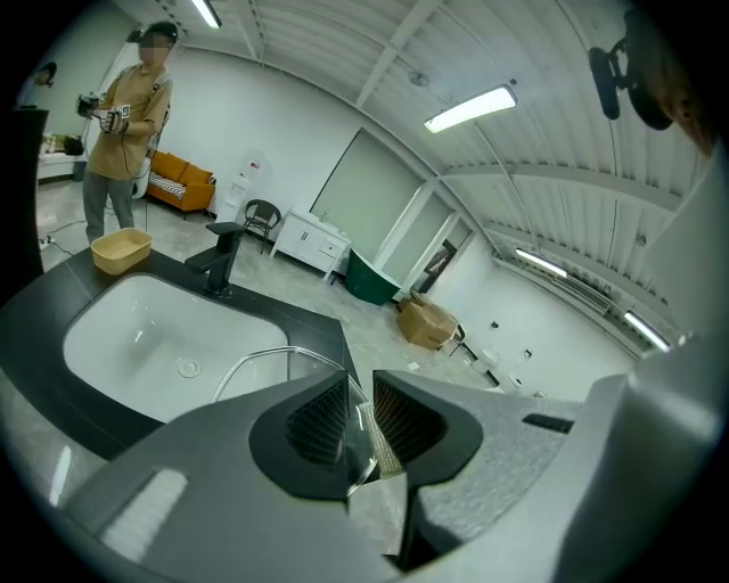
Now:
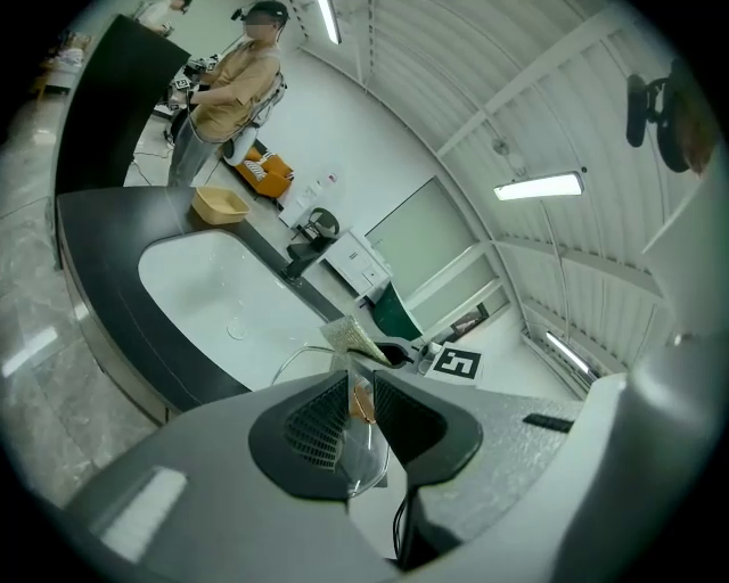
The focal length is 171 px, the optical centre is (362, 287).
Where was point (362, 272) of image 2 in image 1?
[320, 249]
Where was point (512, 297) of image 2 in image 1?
[473, 226]
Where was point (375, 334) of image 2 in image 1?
[355, 304]
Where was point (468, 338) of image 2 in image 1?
[445, 276]
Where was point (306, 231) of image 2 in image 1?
[249, 229]
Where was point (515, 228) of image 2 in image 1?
[457, 157]
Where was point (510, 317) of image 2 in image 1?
[477, 244]
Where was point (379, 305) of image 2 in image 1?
[349, 275]
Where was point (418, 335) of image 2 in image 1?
[396, 290]
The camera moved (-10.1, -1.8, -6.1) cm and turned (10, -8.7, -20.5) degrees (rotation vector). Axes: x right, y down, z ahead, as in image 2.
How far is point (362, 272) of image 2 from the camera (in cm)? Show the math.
Same point in image 1: (320, 249)
Lens distortion: small
Corrected for the turn = (320, 249) rotated by (-10, 8.7, 20.5) degrees = (357, 272)
Shift in x = 357 - 362 = -5 px, too small to triangulate
Estimated depth ≈ 282.8 cm
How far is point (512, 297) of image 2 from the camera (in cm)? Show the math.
Same point in image 1: (473, 226)
Lens distortion: too large to triangulate
Estimated depth ≈ 339.5 cm
